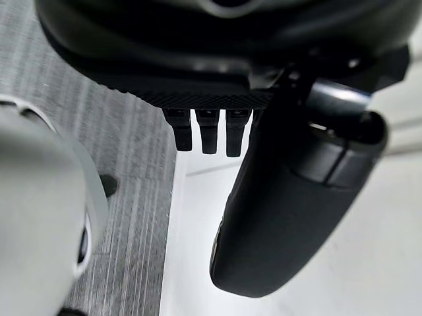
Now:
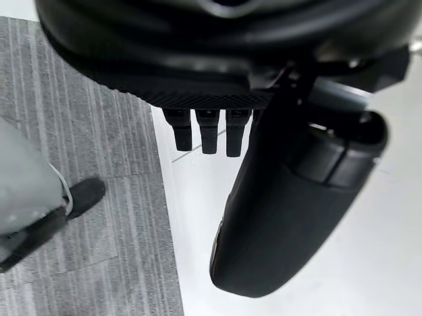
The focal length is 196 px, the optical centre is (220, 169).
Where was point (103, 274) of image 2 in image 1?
[90, 267]
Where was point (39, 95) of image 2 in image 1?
[85, 87]
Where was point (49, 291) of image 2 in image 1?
hidden
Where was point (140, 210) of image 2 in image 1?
[143, 214]
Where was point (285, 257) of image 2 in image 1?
on the gripper
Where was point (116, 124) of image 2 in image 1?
[145, 128]
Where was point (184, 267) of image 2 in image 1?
[169, 283]
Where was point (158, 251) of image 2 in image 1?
[149, 258]
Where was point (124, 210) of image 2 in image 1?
[128, 210]
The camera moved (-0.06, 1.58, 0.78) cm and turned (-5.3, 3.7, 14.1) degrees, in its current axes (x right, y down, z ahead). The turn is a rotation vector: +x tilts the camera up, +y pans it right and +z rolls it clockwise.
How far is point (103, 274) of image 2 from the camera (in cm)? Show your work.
Match in image 1: (90, 267)
Lens distortion: small
Without the rotation = (90, 267) rotated by (5.3, -3.7, -14.1) degrees = (104, 278)
Disparity in y = 278 - 274 = 4 px, too small to triangulate
Depth: about 51.5 cm
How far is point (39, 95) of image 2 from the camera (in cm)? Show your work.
Match in image 1: (85, 87)
Lens distortion: small
Without the rotation = (85, 87) rotated by (5.3, -3.7, -14.1) degrees = (40, 101)
Disparity in y = 101 - 95 = 6 px, too small to triangulate
Depth: about 50.3 cm
